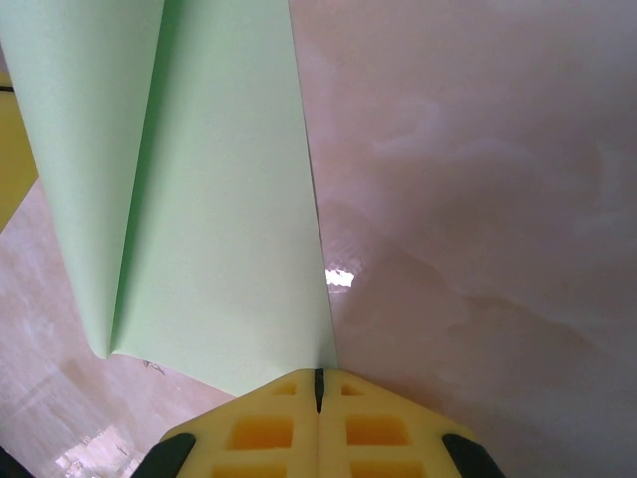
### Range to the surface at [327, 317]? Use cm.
9 centimetres

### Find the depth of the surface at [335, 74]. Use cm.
7 centimetres

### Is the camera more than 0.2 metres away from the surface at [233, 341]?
nope

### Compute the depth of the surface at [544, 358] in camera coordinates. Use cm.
6 centimetres

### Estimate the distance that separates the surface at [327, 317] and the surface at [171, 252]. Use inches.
2 inches

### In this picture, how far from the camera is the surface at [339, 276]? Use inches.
3 inches

